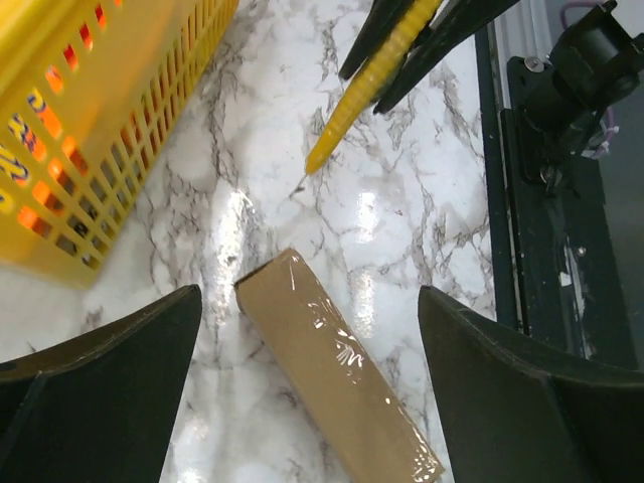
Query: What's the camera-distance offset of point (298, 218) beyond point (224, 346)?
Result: 5.7cm
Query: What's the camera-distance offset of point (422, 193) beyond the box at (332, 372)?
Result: 18.1cm
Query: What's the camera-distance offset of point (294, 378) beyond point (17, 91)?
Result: 10.1cm
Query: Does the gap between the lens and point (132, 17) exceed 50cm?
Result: no
